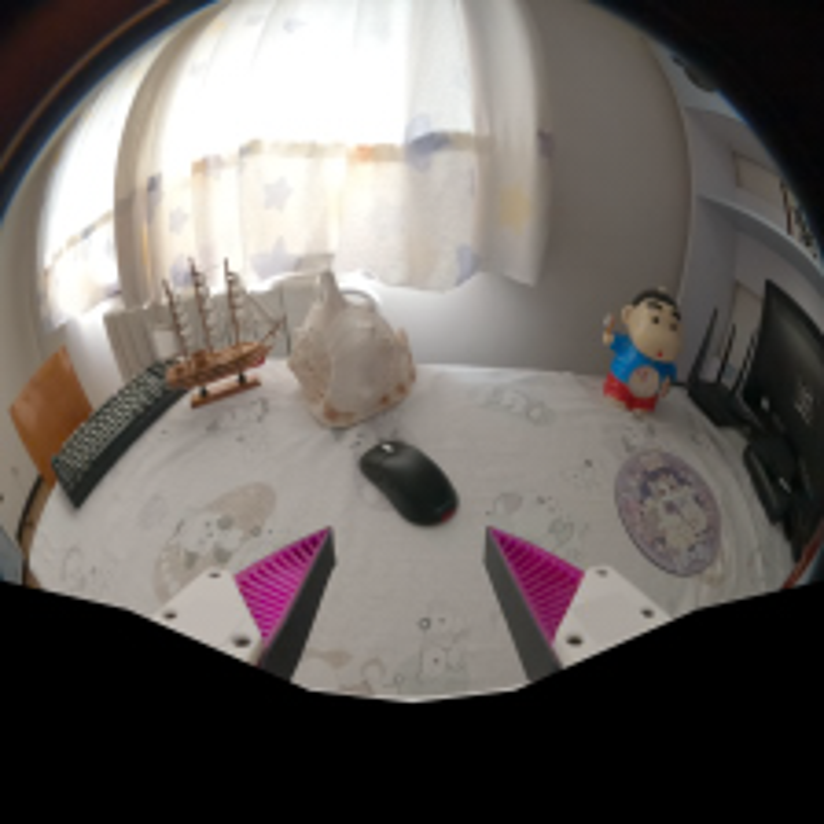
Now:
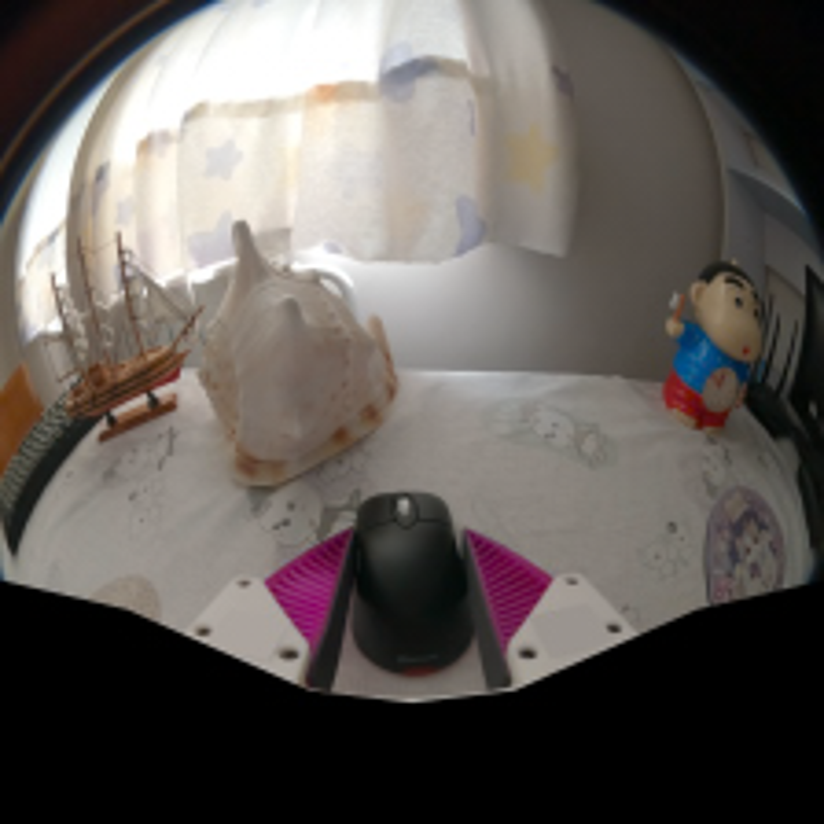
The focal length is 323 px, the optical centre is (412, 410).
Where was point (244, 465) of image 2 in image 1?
[329, 415]
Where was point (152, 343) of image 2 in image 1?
[246, 339]
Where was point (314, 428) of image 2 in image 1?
[374, 393]
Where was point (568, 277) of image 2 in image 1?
[541, 297]
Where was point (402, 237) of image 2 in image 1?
[419, 272]
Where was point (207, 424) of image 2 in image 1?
[291, 394]
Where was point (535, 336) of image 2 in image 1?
[515, 342]
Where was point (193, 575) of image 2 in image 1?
[300, 475]
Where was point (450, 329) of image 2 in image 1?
[450, 335]
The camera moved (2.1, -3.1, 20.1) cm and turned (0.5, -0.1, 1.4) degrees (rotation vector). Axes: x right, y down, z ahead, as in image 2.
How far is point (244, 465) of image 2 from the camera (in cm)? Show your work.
Match in image 1: (329, 415)
Lens distortion: too large to triangulate
Depth by eye ~ 22.8 cm
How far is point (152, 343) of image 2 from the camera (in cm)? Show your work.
Match in image 1: (246, 339)
Lens distortion: too large to triangulate
Depth by eye ~ 26.3 cm
